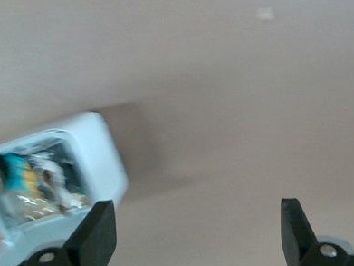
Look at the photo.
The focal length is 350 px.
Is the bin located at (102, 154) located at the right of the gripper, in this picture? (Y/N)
N
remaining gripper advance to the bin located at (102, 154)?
339 millimeters
